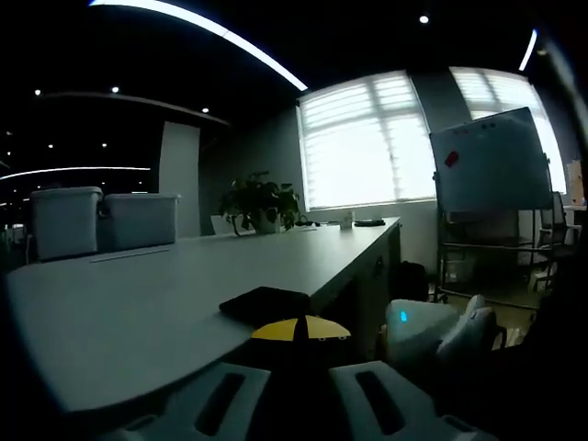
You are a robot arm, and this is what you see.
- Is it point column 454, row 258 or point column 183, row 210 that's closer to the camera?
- Point column 454, row 258
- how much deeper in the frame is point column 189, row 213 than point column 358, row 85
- 0.66 metres
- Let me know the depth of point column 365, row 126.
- 2.13 metres
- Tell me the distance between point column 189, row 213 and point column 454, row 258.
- 3.49 metres
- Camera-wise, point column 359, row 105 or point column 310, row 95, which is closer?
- Point column 359, row 105
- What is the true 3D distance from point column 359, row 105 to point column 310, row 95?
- 0.79 metres
